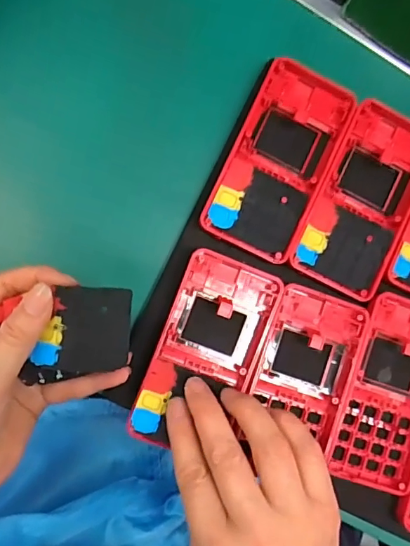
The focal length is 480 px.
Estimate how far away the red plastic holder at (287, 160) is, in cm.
31.8
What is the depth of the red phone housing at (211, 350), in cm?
30.2
